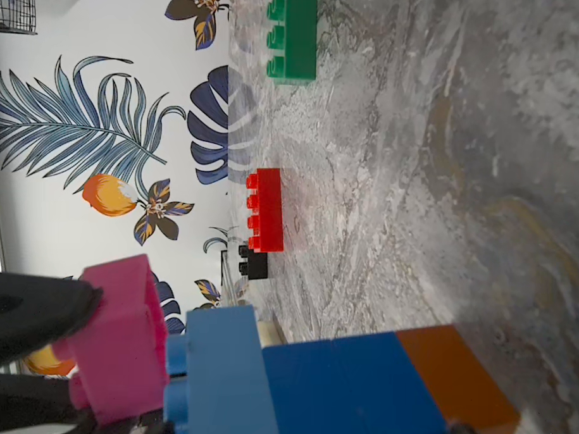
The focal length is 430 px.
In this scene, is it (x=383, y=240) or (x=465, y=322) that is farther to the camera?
(x=383, y=240)

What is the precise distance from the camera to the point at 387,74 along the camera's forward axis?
15.9cm

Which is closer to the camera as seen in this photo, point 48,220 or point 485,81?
point 485,81

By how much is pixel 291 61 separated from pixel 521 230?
17.7 centimetres

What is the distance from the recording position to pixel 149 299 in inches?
5.45

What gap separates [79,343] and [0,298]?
2.6 cm

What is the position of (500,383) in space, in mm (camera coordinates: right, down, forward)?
(53, 39, 104)

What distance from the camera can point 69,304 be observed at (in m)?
0.129

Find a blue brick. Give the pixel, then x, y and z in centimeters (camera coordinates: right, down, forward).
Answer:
(348, 402), at (1.4, 4.0, 9.8)

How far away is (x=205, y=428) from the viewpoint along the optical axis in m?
0.089

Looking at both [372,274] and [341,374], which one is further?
[372,274]

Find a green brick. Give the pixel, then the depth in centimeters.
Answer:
[293,15], 23.9 centimeters

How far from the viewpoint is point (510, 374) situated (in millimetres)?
101

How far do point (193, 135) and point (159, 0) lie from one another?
20.4cm

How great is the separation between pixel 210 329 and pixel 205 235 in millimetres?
721

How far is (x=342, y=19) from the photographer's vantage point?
0.202 metres

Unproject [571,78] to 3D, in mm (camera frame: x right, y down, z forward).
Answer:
(57, -26, 82)

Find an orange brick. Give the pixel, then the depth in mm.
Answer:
(460, 383), 104 mm

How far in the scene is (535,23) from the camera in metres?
0.091

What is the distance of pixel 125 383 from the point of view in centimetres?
14.0
